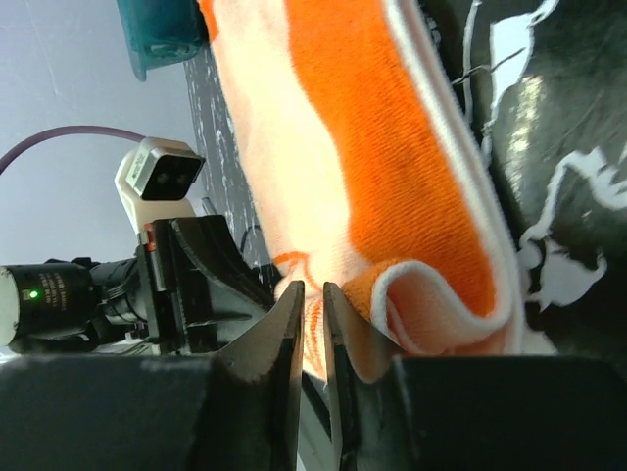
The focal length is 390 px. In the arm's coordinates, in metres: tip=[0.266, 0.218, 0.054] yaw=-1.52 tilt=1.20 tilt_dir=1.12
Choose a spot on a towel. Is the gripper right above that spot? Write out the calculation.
Towel: at (370, 186)
Going straight down, the gripper lands at: (408, 267)
Gap right in the image ≈ 0.007 m, ignoring height (the point only appears left of the landing spot because of the viewpoint)
Gap up in the image ≈ 0.041 m
Image right, in the arm's axes = (cos(yaw), sin(yaw)) = (cos(-1.52), sin(-1.52)) = (0.051, -0.999)
Image up, in the arm's axes = (-sin(yaw), cos(yaw)) = (0.999, 0.051)
Move = gap right × image right + gap up × image up = 0.007 × (0.051, -0.999) + 0.041 × (0.999, 0.051) = (0.041, -0.005) m
Goal = tip + move = (0.266, 0.218) + (0.041, -0.005) = (0.307, 0.213) m
Distance to move = √(0.041² + (-0.005)²) = 0.041 m
Lined up (within 0.02 m)? 0.041 ≥ 0.02, so no
